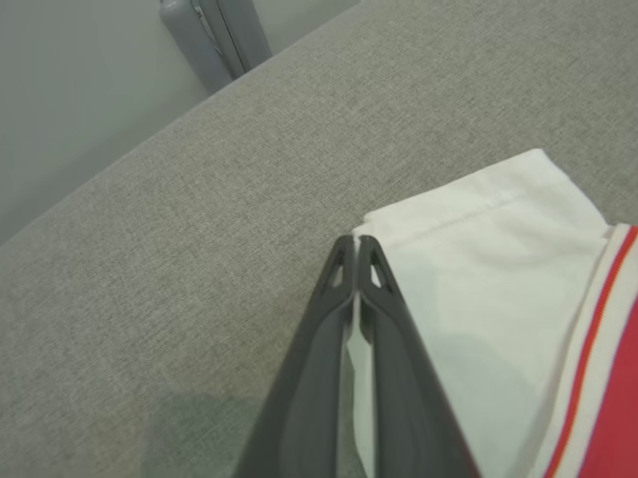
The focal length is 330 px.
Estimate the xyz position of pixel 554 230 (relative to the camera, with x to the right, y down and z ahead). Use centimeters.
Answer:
(10.0, -0.3, 12.9)

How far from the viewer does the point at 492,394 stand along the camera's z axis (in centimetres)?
11.7

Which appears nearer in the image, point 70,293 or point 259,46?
point 70,293

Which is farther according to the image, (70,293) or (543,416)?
(70,293)

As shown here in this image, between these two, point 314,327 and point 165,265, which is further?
point 165,265

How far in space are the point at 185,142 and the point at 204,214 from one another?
50 mm

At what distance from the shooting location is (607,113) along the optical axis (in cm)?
14.5

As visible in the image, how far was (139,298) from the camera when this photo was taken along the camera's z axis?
148 millimetres

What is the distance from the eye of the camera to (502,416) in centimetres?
11.4

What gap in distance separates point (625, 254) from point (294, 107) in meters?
0.167

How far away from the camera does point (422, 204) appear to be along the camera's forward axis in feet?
0.467

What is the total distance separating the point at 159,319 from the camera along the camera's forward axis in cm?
14.3

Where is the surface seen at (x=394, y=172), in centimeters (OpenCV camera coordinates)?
(3.6, -3.1, 15.0)

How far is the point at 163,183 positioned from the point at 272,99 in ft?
0.240

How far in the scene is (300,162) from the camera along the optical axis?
15.9cm

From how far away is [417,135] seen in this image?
155 millimetres

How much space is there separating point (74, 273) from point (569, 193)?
0.751 feet

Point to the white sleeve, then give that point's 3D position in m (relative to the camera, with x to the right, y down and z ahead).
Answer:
(487, 266), at (0.071, 0.012, 0.131)
